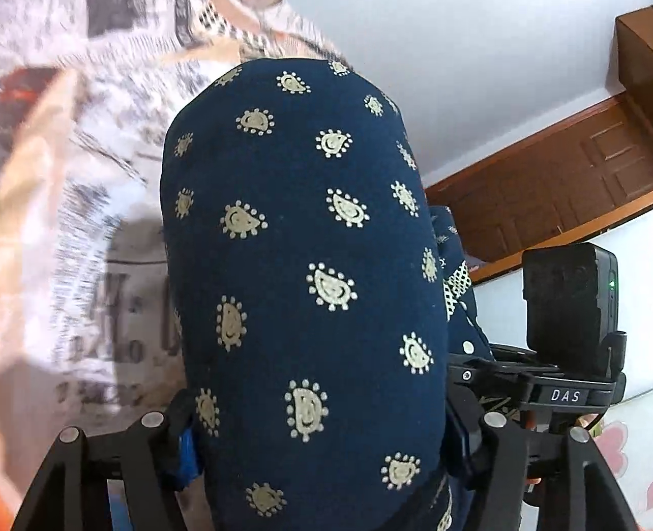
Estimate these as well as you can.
Question: Of the two, point (575, 395) and point (157, 425), which is closest to the camera?
Answer: point (157, 425)

Question: What depth does the camera see point (388, 259) at?
Answer: 7.9 cm

Question: Give the depth of point (168, 169) relative to the camera.
Answer: 10.0 cm

Question: Camera distance of point (210, 337)?
Answer: 7.5 cm

